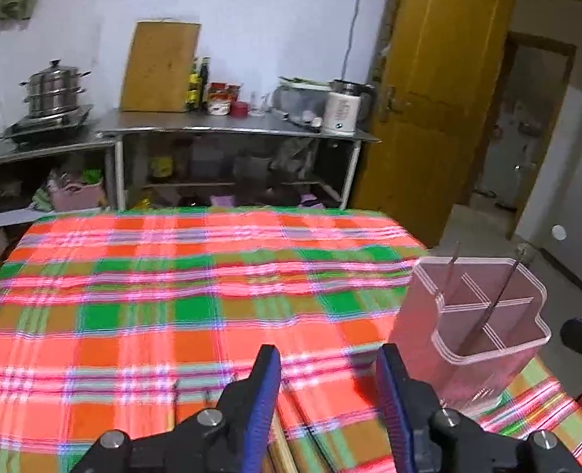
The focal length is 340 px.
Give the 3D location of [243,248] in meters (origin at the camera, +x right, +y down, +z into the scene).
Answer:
(-0.072, 0.018, 0.504)

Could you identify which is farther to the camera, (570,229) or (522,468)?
(570,229)

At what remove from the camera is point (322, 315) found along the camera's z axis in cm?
39.8

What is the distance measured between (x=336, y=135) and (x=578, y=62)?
2421 mm

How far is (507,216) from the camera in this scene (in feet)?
10.63

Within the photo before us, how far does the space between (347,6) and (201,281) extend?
1.71 m

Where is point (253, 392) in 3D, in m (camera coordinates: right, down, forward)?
(-0.012, 0.045, 0.089)

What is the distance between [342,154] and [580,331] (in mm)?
1560

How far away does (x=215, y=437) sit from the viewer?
0.07 metres

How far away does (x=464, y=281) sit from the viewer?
296 mm

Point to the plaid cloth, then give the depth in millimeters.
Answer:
(114, 329), 319 millimeters

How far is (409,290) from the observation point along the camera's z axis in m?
0.28

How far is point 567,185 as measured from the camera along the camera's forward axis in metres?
2.04

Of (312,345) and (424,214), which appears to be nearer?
(312,345)

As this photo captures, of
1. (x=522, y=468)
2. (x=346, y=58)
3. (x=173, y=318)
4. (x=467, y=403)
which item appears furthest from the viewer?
(x=346, y=58)

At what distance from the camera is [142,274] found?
410 mm

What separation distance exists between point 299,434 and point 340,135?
1245 millimetres

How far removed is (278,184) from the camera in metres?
1.59
